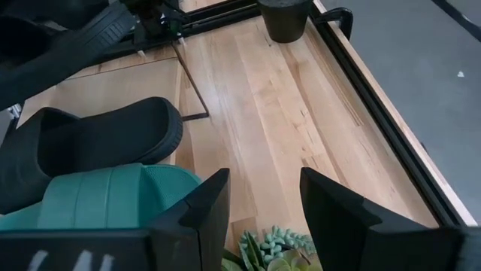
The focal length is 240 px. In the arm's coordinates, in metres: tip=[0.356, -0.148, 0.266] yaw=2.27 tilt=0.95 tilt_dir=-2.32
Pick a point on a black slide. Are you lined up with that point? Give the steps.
Black slide: pixel (62, 144)
Where the gripper would land, going straight down: (284, 250)
Gap right in the picture ≈ -0.238 m
Gap up in the picture ≈ 0.098 m
Picture right, in the arm's axes = (cos(yaw), sin(yaw)) = (cos(2.27), sin(2.27)) = (-0.644, 0.765)
Picture up, in the arm's axes = (-sin(yaw), cos(yaw)) = (-0.765, -0.644)
Move = gap right × picture right + gap up × picture up = -0.238 × (-0.644, 0.765) + 0.098 × (-0.765, -0.644) = (0.078, -0.245) m
Goal = tip + move = (0.356, -0.148) + (0.078, -0.245) = (0.434, -0.393) m
Distance to move = √(0.078² + (-0.245)²) = 0.257 m
Lined up (within 0.02 m)? 0.257 ≥ 0.02, so no
